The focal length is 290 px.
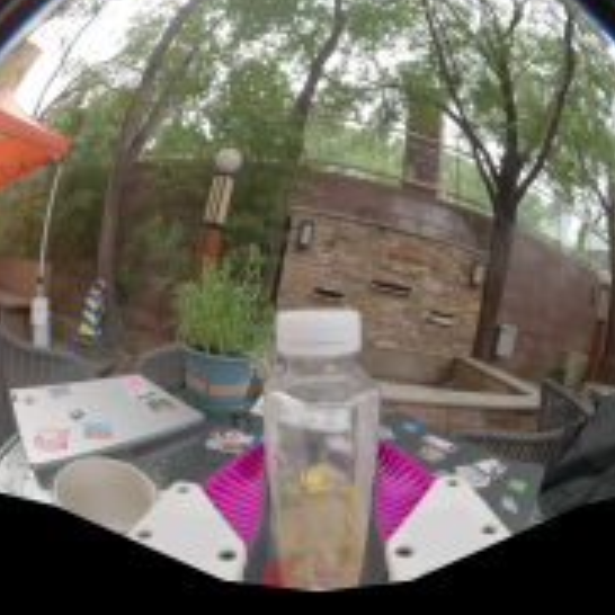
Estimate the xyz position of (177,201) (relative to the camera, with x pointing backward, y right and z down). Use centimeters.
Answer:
(-261.1, -130.1, -107.2)

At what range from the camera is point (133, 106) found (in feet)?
7.061

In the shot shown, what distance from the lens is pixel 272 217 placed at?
8.196ft

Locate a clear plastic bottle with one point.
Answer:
(319, 454)

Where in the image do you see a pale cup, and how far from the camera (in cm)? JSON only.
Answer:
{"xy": [99, 491], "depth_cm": 16.4}

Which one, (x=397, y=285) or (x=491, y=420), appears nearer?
(x=491, y=420)

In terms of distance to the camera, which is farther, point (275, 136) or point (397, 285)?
point (397, 285)

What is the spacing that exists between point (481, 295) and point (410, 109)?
247.9cm

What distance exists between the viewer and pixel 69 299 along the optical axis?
2614 mm

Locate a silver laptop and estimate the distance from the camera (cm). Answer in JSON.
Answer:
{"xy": [92, 413], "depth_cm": 32.9}

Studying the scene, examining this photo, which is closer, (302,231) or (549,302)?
(302,231)

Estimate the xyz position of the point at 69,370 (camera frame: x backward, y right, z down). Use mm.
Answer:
(-578, -644, 155)

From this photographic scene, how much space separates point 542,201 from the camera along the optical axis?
122.59 inches

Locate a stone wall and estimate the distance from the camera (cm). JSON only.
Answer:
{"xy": [397, 285], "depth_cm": 304.8}

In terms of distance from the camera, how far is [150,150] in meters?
2.443

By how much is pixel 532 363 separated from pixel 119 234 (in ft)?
18.418

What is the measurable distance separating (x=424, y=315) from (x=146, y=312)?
3.009m

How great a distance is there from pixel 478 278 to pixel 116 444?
3675 mm

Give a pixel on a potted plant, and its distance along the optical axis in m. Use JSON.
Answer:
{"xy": [217, 326], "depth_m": 0.478}

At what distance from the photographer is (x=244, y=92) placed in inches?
94.36

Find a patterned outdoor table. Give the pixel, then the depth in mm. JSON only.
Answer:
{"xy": [481, 461], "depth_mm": 376}

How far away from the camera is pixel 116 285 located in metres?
2.679

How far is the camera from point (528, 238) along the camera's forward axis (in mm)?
3166
